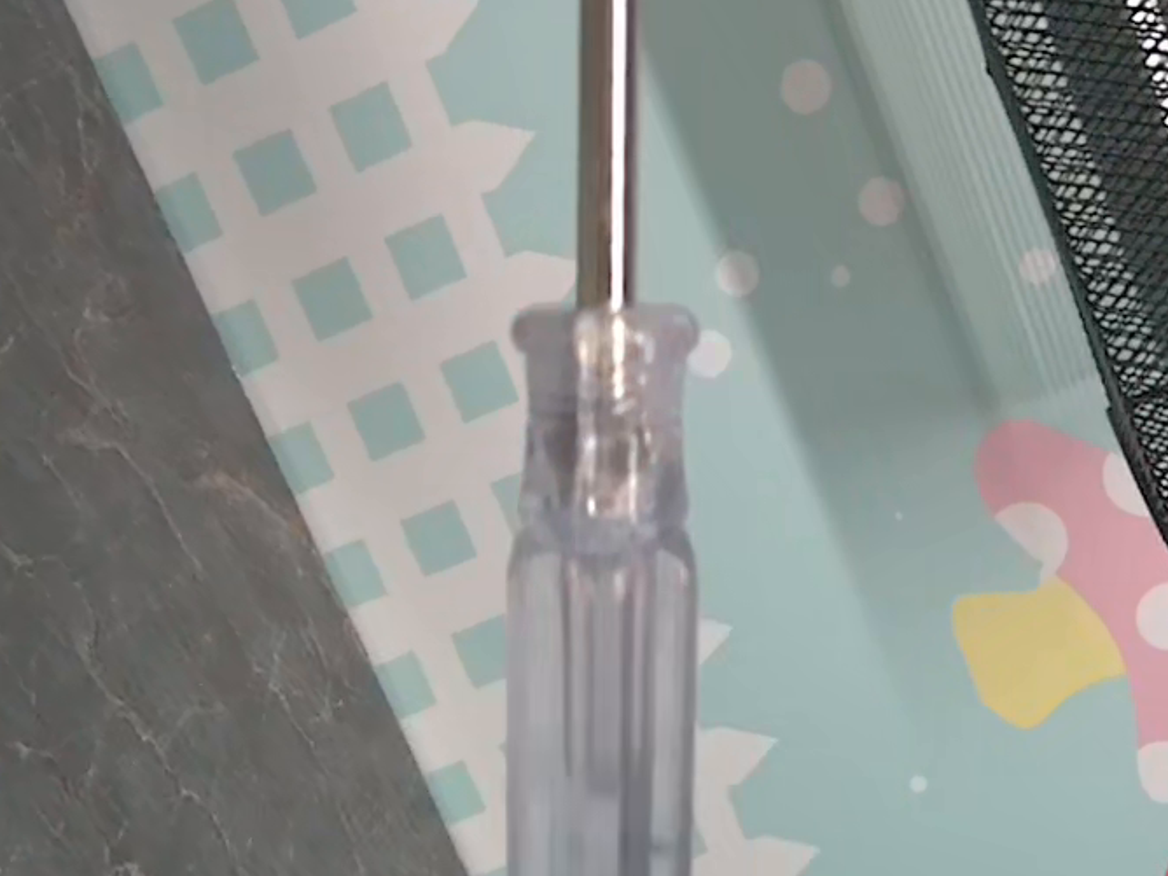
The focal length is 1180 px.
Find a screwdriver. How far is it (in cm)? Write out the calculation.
Location: (602, 612)
Endpoints: (514, 549), (689, 549)
Size in the image = 689 − 514 = 175 px
Real size ≈ 1.4 cm
Depth = focal length × real size ÷ size in the image = 1180 × 1.4 ÷ 175 = 9.4 cm
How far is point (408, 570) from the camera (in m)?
0.582
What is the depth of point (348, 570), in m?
0.584
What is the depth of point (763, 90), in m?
0.524
